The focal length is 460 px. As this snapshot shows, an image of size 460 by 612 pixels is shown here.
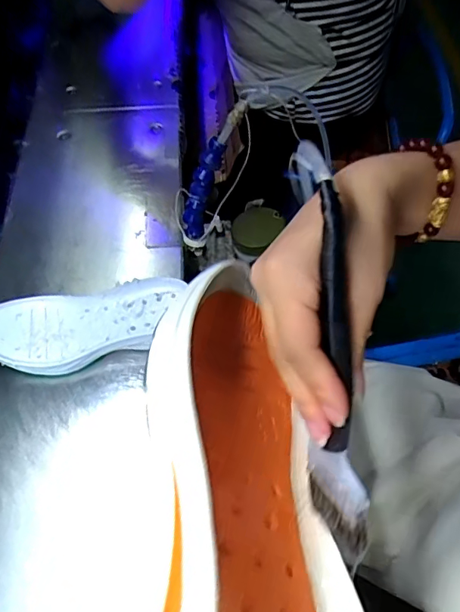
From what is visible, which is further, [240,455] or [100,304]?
[100,304]

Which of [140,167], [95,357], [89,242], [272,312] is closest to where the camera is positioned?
[272,312]

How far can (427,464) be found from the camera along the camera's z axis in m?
0.352

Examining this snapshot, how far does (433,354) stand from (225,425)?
42.3cm

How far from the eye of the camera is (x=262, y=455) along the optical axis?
0.252 m

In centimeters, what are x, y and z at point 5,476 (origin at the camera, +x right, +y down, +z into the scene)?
(-20.7, 15.7, 42.7)

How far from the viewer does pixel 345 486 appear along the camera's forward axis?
22.7cm

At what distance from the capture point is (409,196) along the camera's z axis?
0.766ft

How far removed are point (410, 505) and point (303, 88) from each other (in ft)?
2.042

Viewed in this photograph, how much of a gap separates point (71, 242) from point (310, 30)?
43.2 centimetres

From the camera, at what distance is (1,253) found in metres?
0.547

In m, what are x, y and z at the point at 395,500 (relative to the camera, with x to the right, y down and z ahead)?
(0.125, 0.147, 0.350)

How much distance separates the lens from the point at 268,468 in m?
0.248

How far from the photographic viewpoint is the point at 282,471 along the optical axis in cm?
25.3

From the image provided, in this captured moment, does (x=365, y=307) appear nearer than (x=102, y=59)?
Yes

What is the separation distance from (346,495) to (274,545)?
1.68 inches

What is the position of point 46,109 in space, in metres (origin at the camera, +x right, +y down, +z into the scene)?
(-0.262, -0.282, 0.662)

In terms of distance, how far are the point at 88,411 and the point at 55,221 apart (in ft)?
0.796

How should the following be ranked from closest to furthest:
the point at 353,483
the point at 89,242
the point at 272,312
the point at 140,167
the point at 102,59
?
the point at 272,312 < the point at 353,483 < the point at 89,242 < the point at 140,167 < the point at 102,59

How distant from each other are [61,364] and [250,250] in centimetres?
26.7

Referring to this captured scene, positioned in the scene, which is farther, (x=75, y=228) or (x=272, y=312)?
(x=75, y=228)

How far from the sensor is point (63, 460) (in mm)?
431

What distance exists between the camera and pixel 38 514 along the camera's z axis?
409 millimetres
